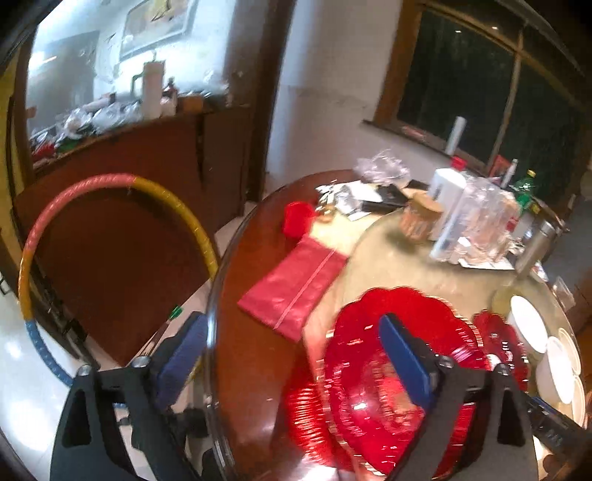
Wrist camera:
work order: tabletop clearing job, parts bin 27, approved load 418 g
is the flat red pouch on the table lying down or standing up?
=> it's lying flat on the table.
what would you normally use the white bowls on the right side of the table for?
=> holding food
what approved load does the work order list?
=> 418 g
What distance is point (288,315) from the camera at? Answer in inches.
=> 10.1 in.
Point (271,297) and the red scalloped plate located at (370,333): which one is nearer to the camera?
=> The red scalloped plate located at (370,333).
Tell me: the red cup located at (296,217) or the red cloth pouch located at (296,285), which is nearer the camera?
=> The red cloth pouch.
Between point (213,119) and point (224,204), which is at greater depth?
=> Point (224,204).
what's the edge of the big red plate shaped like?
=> it's scalloped, with a wavy rim all the way around.
